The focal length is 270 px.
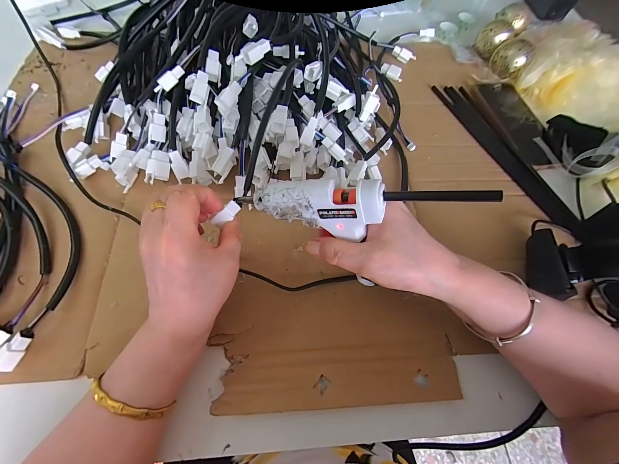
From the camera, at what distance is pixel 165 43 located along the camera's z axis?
353 millimetres

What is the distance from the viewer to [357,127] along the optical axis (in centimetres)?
35.5

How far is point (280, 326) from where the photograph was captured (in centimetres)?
26.9

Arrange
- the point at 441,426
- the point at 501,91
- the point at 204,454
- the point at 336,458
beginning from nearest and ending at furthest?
the point at 204,454
the point at 441,426
the point at 336,458
the point at 501,91

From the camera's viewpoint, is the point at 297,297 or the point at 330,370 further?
the point at 297,297

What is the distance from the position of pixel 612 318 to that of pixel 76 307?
0.537m

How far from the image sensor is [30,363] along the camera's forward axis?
9.44 inches

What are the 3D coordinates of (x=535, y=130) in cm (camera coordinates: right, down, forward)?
(40.6, -18.2, 48.7)

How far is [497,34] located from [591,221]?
351mm

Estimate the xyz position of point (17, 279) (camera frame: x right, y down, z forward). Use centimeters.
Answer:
(-28.9, 4.7, 26.8)

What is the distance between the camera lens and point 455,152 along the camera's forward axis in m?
0.383

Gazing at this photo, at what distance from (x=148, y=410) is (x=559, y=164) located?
0.554 meters

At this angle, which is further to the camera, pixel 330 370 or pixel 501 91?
pixel 501 91

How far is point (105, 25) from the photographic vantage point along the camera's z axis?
45.7cm

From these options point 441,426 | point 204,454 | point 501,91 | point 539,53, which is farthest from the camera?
point 501,91

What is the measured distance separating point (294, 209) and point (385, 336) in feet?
0.535

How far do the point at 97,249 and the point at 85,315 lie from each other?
6.8 centimetres

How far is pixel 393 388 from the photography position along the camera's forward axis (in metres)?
0.251

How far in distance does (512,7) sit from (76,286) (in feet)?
2.625

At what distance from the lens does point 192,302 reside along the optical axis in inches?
7.89

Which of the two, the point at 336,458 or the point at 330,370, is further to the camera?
the point at 336,458

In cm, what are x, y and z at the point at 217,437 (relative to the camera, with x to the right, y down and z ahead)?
(-7.9, 17.5, 23.2)

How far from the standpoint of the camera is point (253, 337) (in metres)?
0.261
